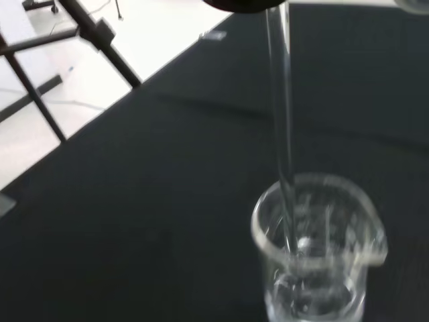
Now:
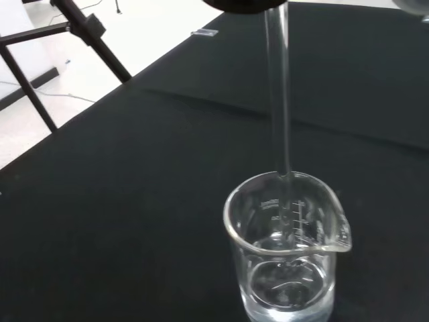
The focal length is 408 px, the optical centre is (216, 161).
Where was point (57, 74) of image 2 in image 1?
[61, 81]
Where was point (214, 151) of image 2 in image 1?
[229, 157]
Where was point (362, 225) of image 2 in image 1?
[388, 231]
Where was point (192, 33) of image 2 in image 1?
[200, 38]
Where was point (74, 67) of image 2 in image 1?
[78, 73]
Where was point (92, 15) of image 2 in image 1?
[101, 19]
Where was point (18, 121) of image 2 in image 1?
[23, 128]
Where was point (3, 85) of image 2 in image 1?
[7, 93]
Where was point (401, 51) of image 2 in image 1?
[416, 52]
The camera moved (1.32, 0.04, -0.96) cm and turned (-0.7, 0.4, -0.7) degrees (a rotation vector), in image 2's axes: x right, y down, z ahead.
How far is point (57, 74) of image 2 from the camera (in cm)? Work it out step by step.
Same point in image 1: (61, 81)
Lens distortion: small
Corrected for the turn = (61, 81) rotated by (0.7, -0.4, 0.7) degrees = (58, 74)
Shift in x = 58 - 57 = 1 px, too small to triangulate
Depth ≈ 234.4 cm
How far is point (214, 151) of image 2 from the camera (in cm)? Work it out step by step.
Same point in image 1: (229, 157)
Lens distortion: small
Corrected for the turn = (229, 157) rotated by (0.7, -0.4, 0.7) degrees = (226, 152)
Shift in x = 226 - 214 = 12 px
Pixels from centre = 226 - 216 = 10 px
Depth = (focal length × move right - pixels from centre × move ahead) / shift = (408 × 1.32 - 10 × (-0.96)) / 12 = (538.56 - (-9.6)) / 12 = 548.16 / 12 = 45.7 cm
